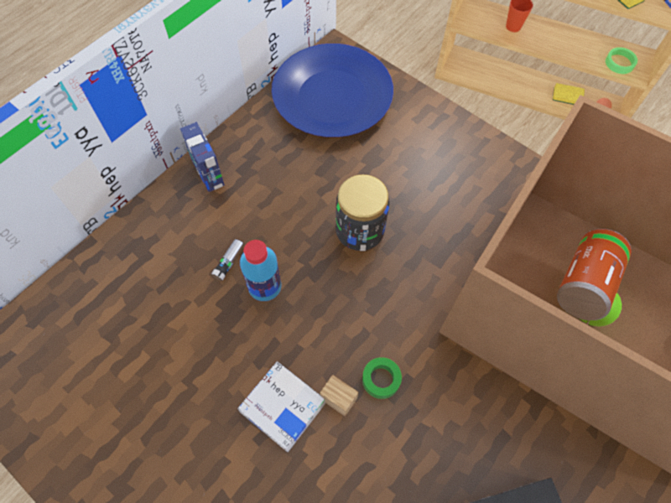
If I'm looking through this camera, how far away is the can at [595, 275]? 71.7 cm
distance from camera to the box at [282, 406]? 74.3 cm
Could you check if the battery at [227, 260] is closer to the camera than 100 cm? yes
How far back from the lens is the plate at [332, 90]? 101.5 cm
Give the depth of the spot at [420, 216] relative to the camera. 90.5 cm
Please compute the straight-line distance between the can at [595, 275] and the plate at [332, 90]. 55.1 cm
Tell me how far into the scene the spot at [651, 186] sits, measured from the camera. 77.1 cm
For this image, is the spot at [412, 225] less than 200 cm away from the camera? yes
